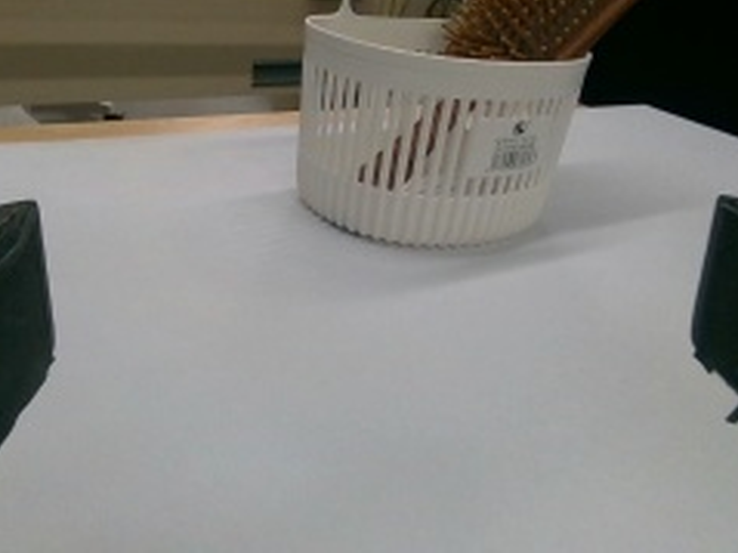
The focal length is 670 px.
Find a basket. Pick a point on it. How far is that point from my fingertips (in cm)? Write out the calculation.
Where the fingertips would meet: pixel (357, 227), depth: about 11.4 cm
Basket: pixel (433, 128), depth: about 32.2 cm
Ahead = object depth - fingertip depth = 32.2 - 11.4 = 20.8 cm
Right of the fingertips: about 5.4 cm
Down from the fingertips: about -3.4 cm
Straight-line distance = sqrt(ahead^2 + right^2 + down^2) = sqrt(20.8^2 + 5.4^2 + (-3.4)^2) = 21.8 cm
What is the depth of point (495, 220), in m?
0.353
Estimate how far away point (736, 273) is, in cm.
8.3
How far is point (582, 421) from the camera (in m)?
0.239
